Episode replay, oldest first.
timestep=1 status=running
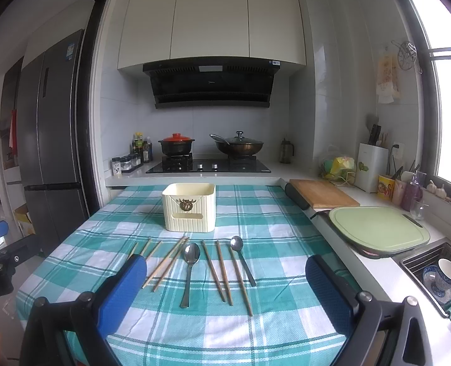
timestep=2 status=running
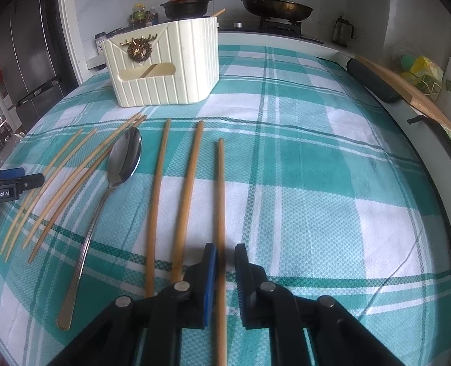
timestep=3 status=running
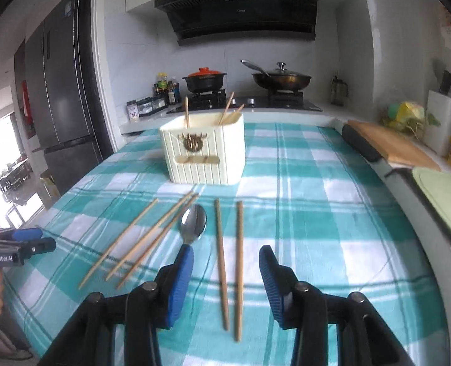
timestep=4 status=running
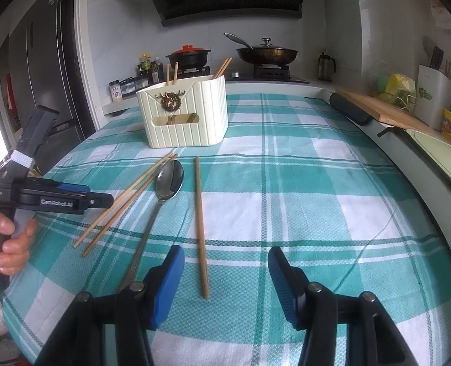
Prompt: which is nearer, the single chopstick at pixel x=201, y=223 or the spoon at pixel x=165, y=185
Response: The single chopstick.

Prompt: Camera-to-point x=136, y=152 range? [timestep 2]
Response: 6.8 in.

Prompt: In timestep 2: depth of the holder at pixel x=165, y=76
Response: 8.9 in.

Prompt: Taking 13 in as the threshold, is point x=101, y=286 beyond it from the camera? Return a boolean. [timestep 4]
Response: False

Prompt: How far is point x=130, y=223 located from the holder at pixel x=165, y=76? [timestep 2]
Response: 7.8 in.

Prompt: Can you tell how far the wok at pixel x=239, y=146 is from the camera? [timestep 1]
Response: 46.0 in.

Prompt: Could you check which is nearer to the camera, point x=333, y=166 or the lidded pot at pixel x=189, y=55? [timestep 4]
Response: Point x=333, y=166.

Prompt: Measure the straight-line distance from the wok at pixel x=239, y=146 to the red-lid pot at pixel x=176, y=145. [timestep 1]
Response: 16.1 in.

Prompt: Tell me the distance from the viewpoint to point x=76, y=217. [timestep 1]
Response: 39.9 in.

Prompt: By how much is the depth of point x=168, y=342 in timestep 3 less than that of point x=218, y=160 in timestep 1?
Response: 51.6 in.

